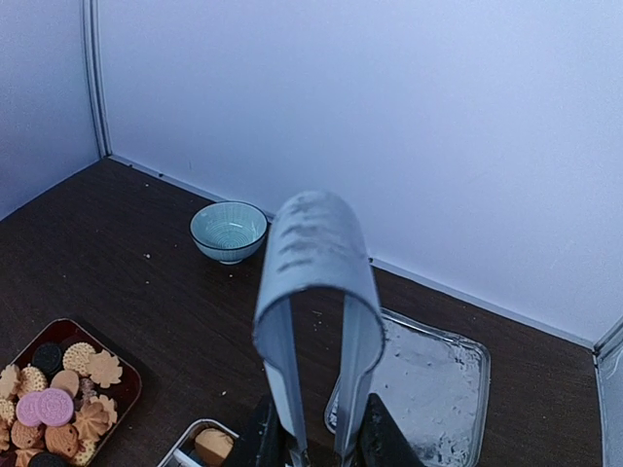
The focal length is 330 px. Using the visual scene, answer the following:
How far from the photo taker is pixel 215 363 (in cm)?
35.0

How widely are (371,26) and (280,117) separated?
0.196 metres

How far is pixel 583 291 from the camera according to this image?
0.409 m

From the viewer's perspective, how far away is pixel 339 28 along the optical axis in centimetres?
37.9

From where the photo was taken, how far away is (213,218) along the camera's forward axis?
19.13 inches

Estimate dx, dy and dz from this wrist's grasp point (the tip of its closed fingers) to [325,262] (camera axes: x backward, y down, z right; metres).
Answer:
(0.045, -0.050, 0.000)

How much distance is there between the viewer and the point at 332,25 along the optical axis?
0.380 meters

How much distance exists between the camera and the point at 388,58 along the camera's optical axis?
377 mm

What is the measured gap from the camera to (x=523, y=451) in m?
0.285

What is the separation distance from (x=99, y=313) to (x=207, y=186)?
33.8 cm

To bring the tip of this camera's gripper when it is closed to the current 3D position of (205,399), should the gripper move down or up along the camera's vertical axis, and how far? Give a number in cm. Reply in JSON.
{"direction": "down", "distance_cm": 12.7}

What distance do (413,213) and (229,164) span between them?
1.087ft

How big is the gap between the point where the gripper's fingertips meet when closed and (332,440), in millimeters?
263

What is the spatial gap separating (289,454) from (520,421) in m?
0.419

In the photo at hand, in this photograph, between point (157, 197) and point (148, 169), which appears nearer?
point (157, 197)

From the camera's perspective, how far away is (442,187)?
0.438 metres

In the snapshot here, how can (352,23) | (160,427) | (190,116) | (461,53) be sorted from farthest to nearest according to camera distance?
1. (190,116)
2. (352,23)
3. (461,53)
4. (160,427)

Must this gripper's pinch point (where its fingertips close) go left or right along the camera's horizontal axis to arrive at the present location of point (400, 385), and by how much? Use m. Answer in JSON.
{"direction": "right", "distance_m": 0.098}

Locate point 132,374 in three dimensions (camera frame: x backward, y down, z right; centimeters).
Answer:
(-30.0, 15.6, -20.1)

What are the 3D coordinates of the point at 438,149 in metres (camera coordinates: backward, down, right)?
(-0.413, -0.110, 0.163)

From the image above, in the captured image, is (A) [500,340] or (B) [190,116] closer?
(A) [500,340]

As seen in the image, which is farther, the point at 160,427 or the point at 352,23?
the point at 352,23

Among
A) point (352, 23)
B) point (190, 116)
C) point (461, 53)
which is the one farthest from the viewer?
point (190, 116)

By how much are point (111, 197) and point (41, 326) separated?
312 mm

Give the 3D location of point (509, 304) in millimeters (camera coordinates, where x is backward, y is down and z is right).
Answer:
(-483, 122, 325)

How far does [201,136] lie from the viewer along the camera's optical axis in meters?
0.569

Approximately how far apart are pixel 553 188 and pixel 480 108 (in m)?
0.149
